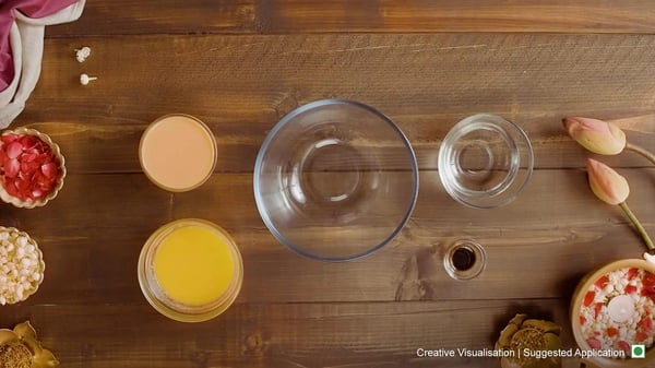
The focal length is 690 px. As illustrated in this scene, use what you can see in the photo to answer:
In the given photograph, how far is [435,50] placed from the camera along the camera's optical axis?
1.05 meters

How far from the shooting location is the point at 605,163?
1062 millimetres

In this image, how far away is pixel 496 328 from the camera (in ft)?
3.49

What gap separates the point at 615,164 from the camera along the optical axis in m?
1.06

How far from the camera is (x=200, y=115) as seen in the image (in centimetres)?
106

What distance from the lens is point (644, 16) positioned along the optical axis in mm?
1059

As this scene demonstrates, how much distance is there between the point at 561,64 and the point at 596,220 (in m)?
0.24

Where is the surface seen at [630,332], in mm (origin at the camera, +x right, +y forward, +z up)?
(458, 1041, -225)

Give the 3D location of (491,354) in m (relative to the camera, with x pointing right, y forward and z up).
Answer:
(0.25, 1.06, -0.26)

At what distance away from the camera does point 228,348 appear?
106 cm

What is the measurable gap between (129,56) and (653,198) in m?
0.83

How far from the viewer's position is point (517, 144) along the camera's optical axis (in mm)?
1050

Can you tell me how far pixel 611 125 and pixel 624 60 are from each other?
0.11 metres

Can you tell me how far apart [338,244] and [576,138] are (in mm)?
389

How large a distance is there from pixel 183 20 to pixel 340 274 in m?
0.46

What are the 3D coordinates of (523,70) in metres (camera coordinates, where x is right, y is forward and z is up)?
(0.30, 1.06, 0.17)

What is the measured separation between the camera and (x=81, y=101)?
1.06 metres

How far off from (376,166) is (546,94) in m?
0.28
